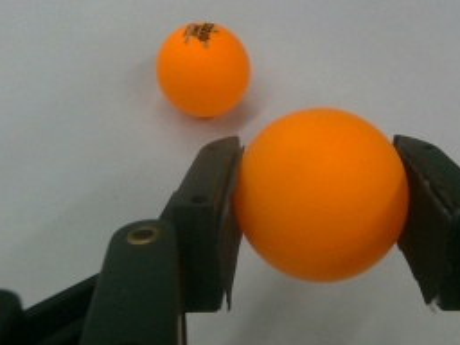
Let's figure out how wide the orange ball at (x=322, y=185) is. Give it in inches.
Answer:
Somewhere near 1.3 in.
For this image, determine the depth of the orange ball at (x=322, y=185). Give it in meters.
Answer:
I'd estimate 0.069 m.
